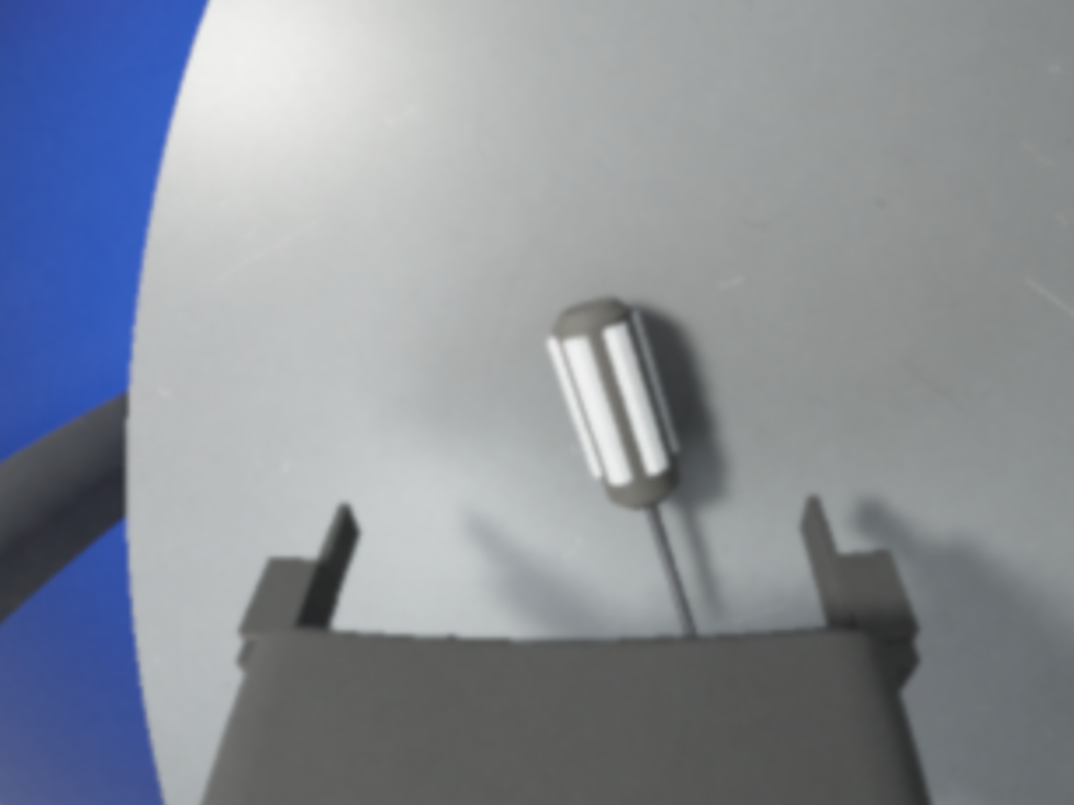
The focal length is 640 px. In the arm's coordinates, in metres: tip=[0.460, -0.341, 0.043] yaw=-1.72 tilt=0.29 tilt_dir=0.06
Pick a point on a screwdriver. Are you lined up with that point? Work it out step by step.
Screwdriver: pixel (620, 418)
Spot straight below the gripper: (584, 475)
Error right in the picture ~ 0.011 m
Error up in the picture ~ 0.024 m
Picture right, in the arm's axes = (cos(yaw), sin(yaw)) = (cos(-1.72), sin(-1.72)) = (-0.149, -0.989)
Picture up, in the arm's axes = (-sin(yaw), cos(yaw)) = (0.989, -0.149)
Move = error right * picture right + error up * picture up = 0.011 * (-0.149, -0.989) + 0.024 * (0.989, -0.149) = (0.022, -0.014) m
Target = tip + move = (0.460, -0.341) + (0.022, -0.014) = (0.482, -0.355) m
Length of the move = sqrt(0.022**2 + (-0.014)**2) = 0.026 m
Lined up (within 0.02 m)? 0.026 >= 0.02, so no
